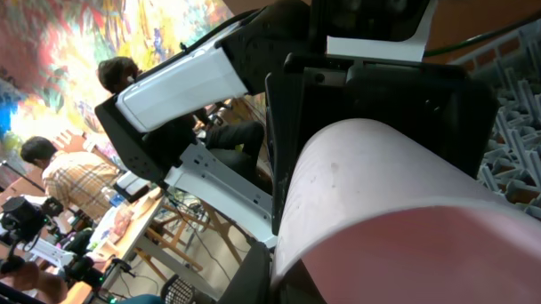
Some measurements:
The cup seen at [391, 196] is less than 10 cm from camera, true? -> yes
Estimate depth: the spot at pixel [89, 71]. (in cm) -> Looks like 243.3 cm.
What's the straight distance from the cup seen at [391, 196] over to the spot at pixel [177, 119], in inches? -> The distance is about 15.7 in.
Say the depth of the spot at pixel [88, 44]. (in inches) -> Depth: 90.4 in.
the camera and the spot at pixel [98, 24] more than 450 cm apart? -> no
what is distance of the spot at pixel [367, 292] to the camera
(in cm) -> I'd say 10.8 cm.
